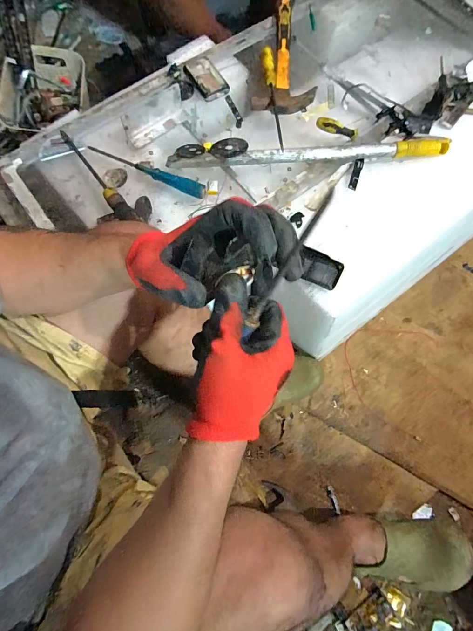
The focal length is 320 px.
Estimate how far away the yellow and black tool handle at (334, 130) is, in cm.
64.2
